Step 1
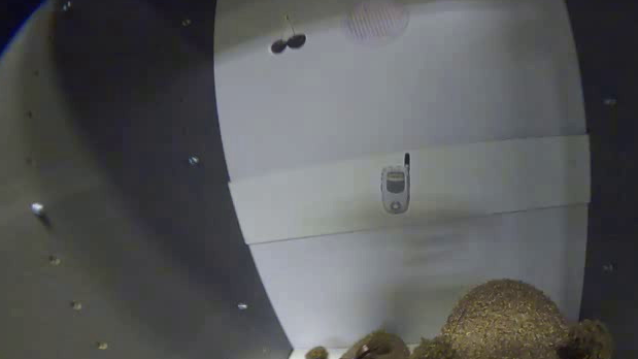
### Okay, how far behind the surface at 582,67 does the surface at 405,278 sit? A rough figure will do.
9 cm

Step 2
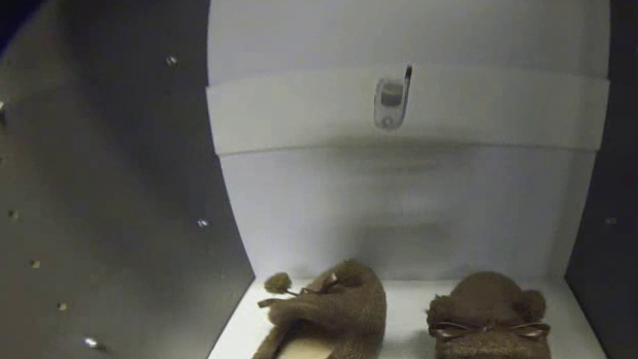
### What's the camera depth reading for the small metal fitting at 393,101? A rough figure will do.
26 cm

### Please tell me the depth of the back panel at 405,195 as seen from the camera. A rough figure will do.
29 cm

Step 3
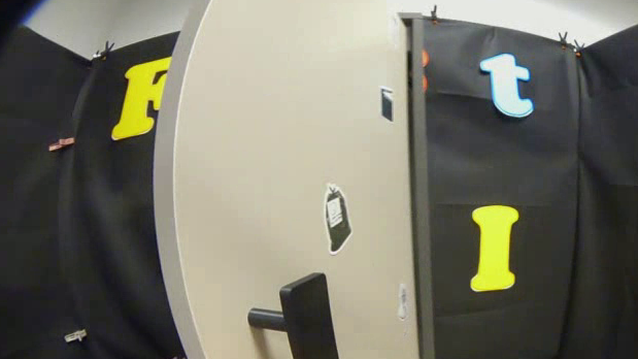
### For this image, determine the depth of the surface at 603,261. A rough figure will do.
74 cm

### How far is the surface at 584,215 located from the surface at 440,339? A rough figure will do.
68 cm

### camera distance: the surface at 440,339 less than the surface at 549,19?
yes

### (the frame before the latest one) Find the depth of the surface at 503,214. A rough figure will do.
27 cm

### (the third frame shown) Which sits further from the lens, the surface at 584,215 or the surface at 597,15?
the surface at 597,15

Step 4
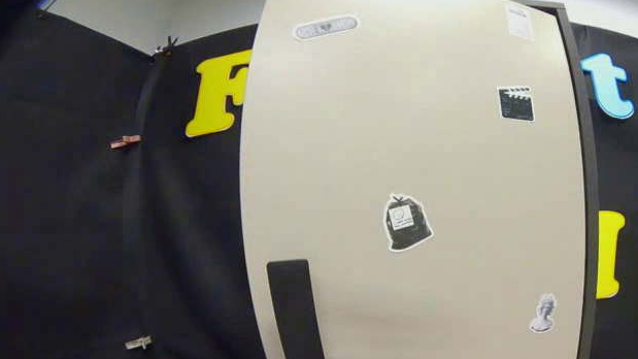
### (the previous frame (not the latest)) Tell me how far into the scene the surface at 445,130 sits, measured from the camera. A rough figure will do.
95 cm

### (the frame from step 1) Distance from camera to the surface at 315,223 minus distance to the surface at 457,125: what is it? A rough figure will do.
5 cm

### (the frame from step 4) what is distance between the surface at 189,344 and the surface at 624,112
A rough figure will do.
153 cm

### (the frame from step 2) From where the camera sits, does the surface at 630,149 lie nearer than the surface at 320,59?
yes

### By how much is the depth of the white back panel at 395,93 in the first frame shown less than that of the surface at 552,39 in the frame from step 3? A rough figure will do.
70 cm

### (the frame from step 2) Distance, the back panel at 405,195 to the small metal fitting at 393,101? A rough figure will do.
9 cm

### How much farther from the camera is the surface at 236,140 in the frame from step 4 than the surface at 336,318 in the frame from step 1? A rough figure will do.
57 cm

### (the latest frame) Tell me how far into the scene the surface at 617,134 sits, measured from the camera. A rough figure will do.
70 cm

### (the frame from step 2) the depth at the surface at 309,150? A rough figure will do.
30 cm

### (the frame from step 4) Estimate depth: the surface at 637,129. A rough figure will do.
68 cm

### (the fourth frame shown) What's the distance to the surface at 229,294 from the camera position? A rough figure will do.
85 cm

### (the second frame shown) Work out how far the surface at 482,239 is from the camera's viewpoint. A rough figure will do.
28 cm

